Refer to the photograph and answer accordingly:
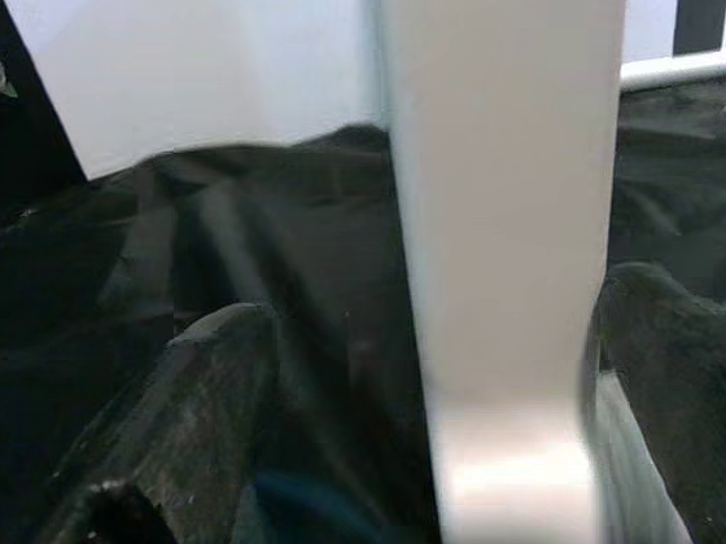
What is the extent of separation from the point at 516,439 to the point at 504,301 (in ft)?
0.10

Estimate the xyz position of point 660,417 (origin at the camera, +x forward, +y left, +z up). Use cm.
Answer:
(8.0, -4.6, -2.3)

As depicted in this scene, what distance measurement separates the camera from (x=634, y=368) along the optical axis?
0.09m

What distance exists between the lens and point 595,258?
0.09 m

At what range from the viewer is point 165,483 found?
6.2cm

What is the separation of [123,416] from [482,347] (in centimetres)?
6.1

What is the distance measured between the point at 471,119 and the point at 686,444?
0.06m

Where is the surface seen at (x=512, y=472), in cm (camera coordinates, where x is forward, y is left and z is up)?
(10.3, -2.9, -3.9)

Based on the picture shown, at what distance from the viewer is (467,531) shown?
0.10 m

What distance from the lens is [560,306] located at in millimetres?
96

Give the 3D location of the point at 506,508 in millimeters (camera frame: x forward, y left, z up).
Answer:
(103, -28, -46)

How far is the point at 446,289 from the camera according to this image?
0.305ft

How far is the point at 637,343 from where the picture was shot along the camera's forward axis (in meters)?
0.09

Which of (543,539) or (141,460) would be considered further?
(543,539)

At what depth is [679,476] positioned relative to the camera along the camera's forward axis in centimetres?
7.5

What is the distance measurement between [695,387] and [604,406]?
3.3cm

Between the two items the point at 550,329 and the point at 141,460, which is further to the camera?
the point at 550,329

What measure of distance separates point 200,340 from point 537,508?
7.2 centimetres

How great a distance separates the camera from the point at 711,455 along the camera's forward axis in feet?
0.22

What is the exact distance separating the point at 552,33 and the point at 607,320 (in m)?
0.05
